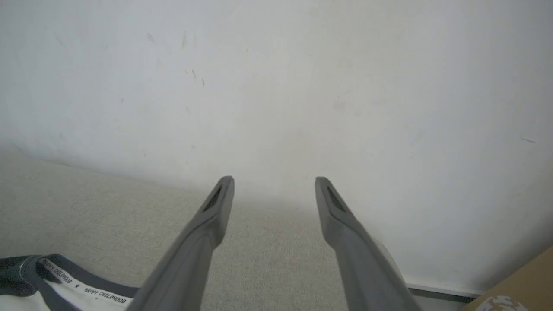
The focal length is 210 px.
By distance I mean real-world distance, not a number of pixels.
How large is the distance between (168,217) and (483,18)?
57.5 cm

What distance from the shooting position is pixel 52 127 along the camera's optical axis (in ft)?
1.700

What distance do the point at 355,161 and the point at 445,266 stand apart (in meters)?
0.464

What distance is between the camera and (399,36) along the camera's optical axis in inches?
12.73

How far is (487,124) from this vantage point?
0.371 meters

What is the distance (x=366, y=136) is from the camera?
1.376ft

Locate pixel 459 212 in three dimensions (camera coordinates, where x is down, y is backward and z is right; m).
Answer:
(0.135, -0.483, 0.433)

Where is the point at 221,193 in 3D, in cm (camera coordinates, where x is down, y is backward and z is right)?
(1.7, -9.4, -2.3)

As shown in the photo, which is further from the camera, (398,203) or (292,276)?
(398,203)

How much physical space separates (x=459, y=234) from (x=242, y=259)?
0.555 metres

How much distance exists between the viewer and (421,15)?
12.00 inches

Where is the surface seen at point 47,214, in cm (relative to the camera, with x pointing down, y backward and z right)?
(9.2, -31.1, -34.6)

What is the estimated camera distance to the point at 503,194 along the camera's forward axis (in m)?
0.441

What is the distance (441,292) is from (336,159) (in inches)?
24.04

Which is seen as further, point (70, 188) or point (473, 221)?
point (473, 221)

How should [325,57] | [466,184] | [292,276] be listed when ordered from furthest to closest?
1. [466,184]
2. [325,57]
3. [292,276]

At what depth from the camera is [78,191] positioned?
14.30 inches

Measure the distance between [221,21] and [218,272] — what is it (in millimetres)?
385

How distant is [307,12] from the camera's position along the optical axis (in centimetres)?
32.5

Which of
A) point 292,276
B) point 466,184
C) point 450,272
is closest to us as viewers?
point 292,276

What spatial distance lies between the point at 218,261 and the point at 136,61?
39.2 cm

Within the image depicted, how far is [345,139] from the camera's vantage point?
42.9 centimetres

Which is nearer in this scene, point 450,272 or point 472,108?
point 472,108
